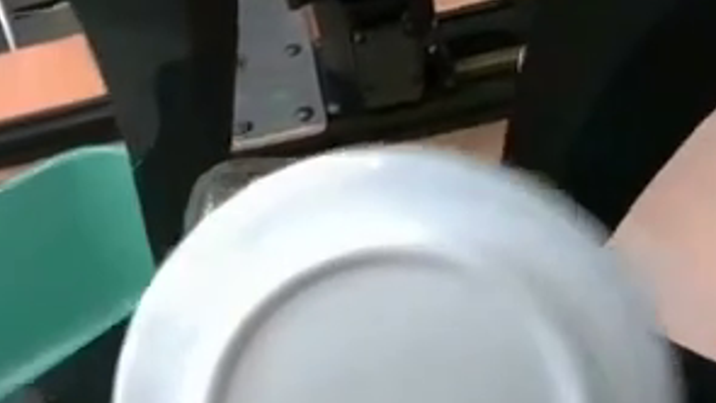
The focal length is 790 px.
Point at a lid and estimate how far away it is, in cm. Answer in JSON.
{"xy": [401, 387], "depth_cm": 6.2}
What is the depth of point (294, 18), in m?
0.44
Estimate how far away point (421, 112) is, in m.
0.38
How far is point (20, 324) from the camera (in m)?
0.33
